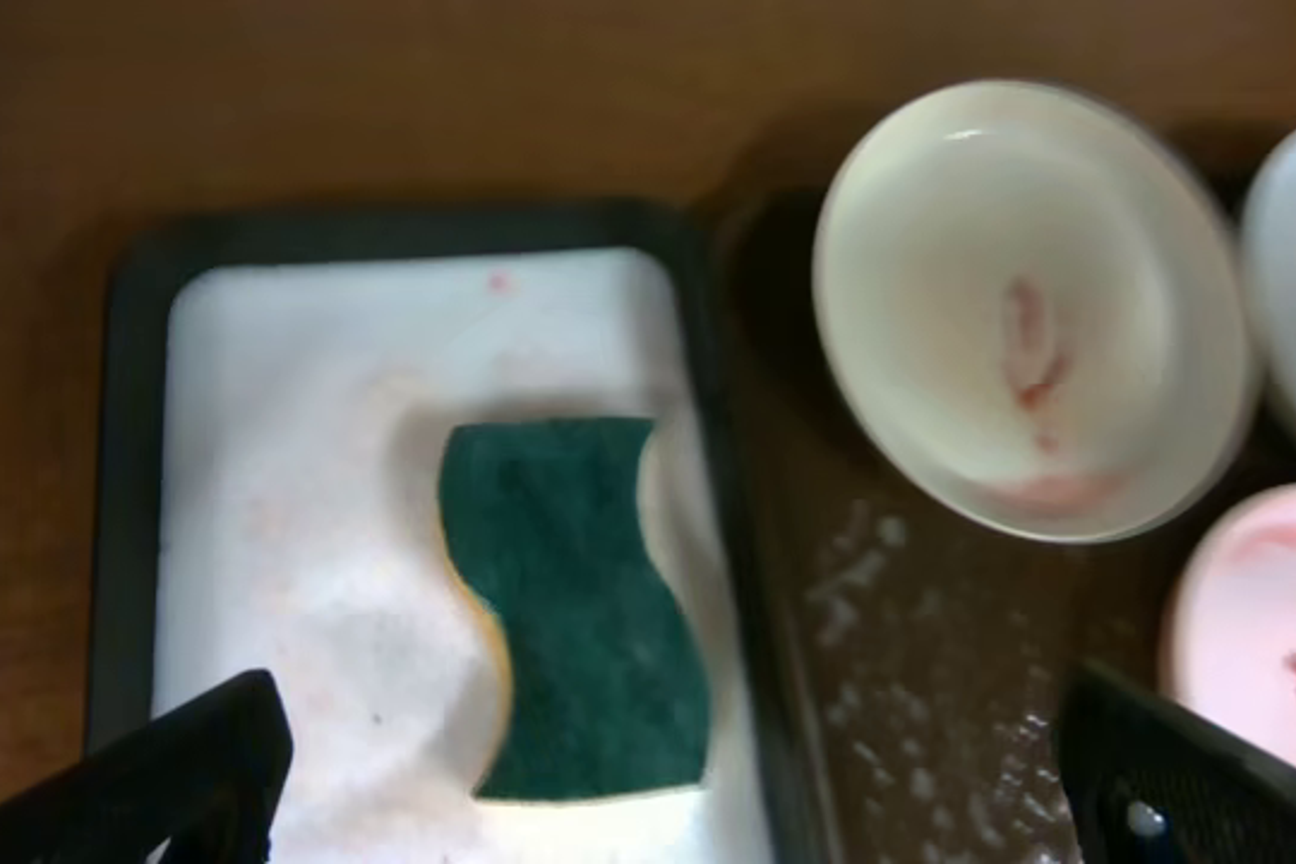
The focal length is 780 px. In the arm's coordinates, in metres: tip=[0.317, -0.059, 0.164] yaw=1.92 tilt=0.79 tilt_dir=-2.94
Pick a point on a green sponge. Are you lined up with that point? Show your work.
Green sponge: at (608, 730)
Spot straight below the gripper: (597, 702)
Error right in the image ~ 0.004 m
Error up in the image ~ -0.008 m
Image right, in the arm's axes = (cos(yaw), sin(yaw)) = (cos(1.92), sin(1.92)) = (-0.342, 0.940)
Image up, in the arm's axes = (-sin(yaw), cos(yaw)) = (-0.940, -0.342)
Move = error right * image right + error up * image up = 0.004 * (-0.342, 0.940) + (-0.008) * (-0.940, -0.342) = (0.006, 0.006) m
Target = tip + move = (0.317, -0.059) + (0.006, 0.006) = (0.323, -0.053) m
Length of the move = sqrt(0.006**2 + 0.006**2) = 0.008 m
Lined up (within 0.02 m)? 0.008 < 0.02, so yes
